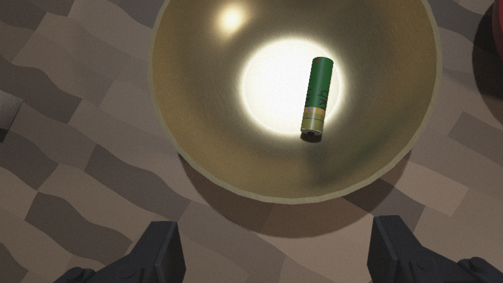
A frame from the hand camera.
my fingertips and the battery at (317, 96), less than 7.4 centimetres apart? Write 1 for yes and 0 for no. 0
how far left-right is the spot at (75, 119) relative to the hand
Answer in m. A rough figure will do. Left by 0.14 metres
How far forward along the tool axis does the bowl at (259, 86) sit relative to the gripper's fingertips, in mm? Roughly 135 millimetres
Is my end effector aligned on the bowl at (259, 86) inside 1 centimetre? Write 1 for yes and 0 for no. 0
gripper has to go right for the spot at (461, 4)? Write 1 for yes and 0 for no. 1
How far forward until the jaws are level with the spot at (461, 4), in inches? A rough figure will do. Roughly 7 inches
